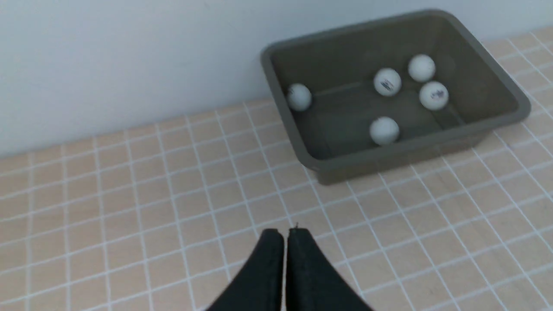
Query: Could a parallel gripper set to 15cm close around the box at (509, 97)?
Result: no
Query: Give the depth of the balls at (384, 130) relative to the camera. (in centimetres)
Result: approximately 54cm
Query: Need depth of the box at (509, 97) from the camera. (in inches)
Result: approximately 20in
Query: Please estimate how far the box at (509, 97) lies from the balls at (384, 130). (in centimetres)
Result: approximately 16cm
